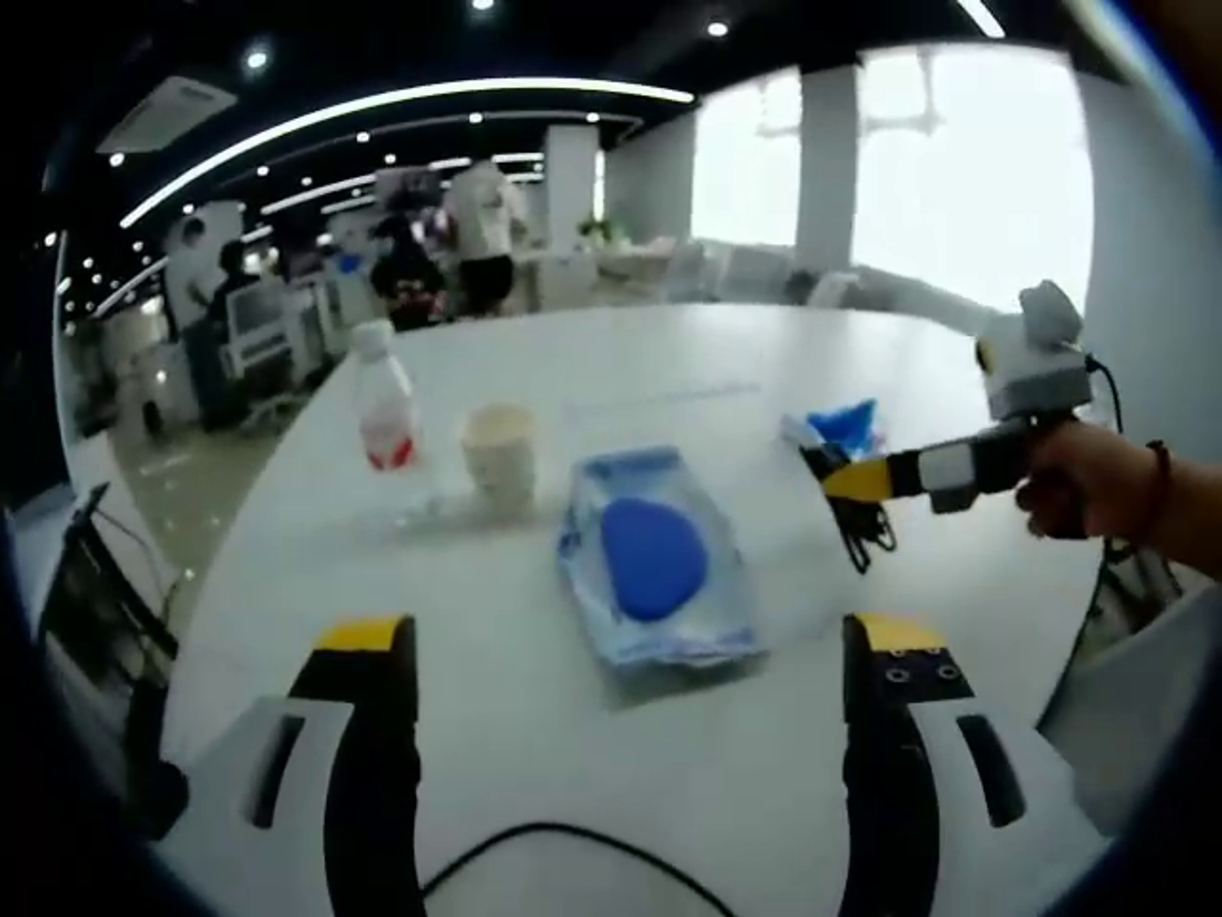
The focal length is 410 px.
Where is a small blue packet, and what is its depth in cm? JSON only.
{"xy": [837, 423], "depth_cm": 43.3}
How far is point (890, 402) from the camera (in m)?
0.583
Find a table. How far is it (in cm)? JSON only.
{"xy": [632, 346], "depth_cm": 76.4}
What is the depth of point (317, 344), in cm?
262.9
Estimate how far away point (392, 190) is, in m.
2.156
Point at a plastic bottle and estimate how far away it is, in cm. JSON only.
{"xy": [384, 404], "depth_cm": 26.4}
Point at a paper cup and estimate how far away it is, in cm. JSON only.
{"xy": [501, 453], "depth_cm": 29.9}
